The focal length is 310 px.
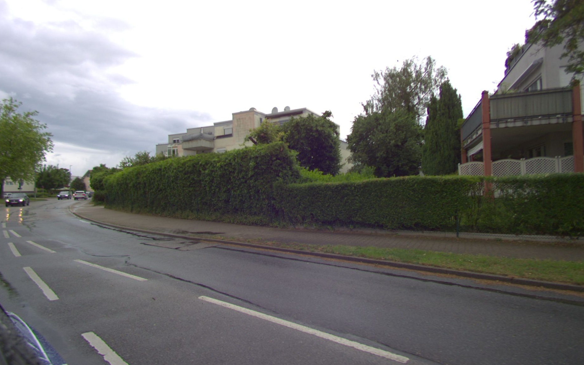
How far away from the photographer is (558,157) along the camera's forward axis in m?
11.0

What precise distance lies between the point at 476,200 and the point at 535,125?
17.1ft

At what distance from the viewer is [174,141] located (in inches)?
2743

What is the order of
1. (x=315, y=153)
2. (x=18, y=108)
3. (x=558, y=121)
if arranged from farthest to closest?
(x=18, y=108)
(x=315, y=153)
(x=558, y=121)

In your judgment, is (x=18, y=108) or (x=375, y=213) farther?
(x=18, y=108)

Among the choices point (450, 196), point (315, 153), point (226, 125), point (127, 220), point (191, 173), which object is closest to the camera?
point (450, 196)

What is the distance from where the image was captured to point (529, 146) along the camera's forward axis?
14.9 metres

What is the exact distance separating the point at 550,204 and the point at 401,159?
17.9 meters

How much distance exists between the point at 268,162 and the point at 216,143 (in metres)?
22.9

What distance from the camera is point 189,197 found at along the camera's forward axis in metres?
16.2

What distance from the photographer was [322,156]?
74.5 feet

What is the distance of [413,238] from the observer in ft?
30.0

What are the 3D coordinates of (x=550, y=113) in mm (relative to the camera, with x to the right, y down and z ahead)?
(8734, -2277, 10850)

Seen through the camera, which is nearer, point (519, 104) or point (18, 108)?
point (519, 104)

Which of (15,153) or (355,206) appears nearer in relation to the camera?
(355,206)

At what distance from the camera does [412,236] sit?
9387mm

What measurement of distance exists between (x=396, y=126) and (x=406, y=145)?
1.78 metres

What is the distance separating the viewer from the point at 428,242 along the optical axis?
847cm

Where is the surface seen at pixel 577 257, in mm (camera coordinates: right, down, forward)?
(5526, 1401, 6215)

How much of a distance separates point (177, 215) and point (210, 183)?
10.7 feet

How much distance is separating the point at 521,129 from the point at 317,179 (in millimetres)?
7991

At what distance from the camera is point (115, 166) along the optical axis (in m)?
46.5

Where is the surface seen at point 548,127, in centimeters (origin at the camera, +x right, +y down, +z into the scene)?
(951, -199, 1190)
